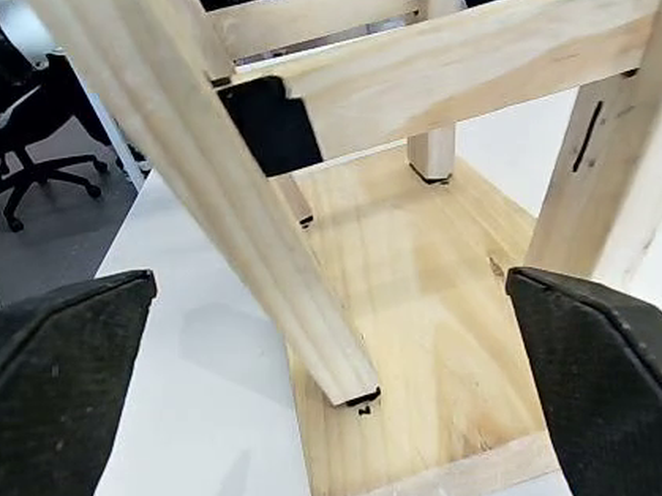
The actual distance between the spot at (493, 37) and the spot at (441, 258) is close to seven inches.
Comparing the spot at (441, 258) with the spot at (552, 420), the nearer to the camera is the spot at (552, 420).
The spot at (493, 37) lies at roughly five inches from the camera.
The spot at (79, 427) lies at roughly three inches from the camera.
Of the spot at (443, 215) and the spot at (261, 142), the one nearer the lens is the spot at (261, 142).
